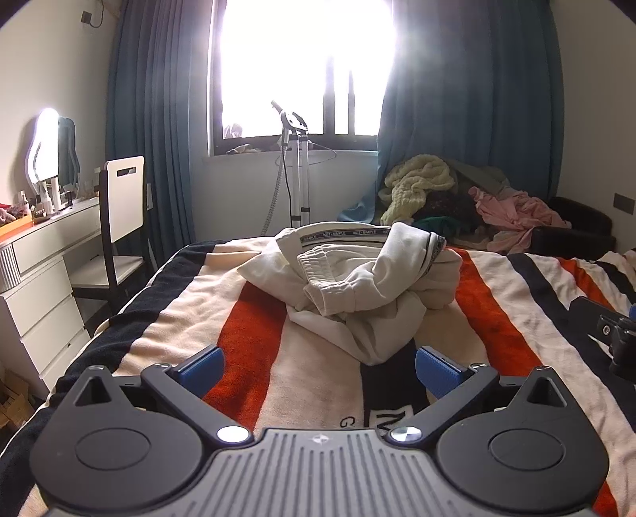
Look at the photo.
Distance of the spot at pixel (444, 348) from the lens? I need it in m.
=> 0.41
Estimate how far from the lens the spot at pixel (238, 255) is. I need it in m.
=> 0.63
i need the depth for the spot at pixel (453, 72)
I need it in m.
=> 1.35
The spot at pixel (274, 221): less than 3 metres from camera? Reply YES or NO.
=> YES
